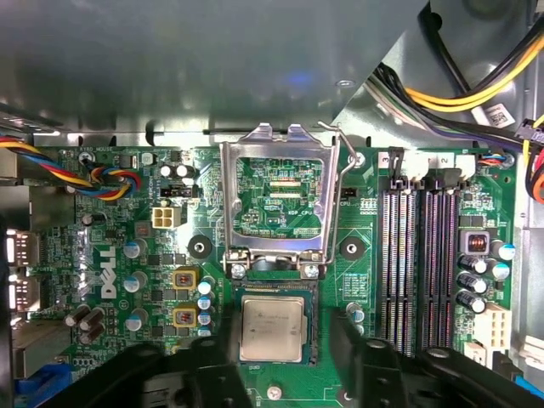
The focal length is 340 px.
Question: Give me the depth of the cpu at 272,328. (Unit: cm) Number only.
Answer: 16.2

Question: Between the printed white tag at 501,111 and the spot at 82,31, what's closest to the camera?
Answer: spot at 82,31

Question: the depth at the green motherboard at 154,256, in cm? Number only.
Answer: 16.8

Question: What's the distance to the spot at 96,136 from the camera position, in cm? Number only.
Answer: 17.3

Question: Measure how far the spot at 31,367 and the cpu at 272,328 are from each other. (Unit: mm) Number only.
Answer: 105

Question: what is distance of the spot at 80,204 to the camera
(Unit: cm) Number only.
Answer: 16.8

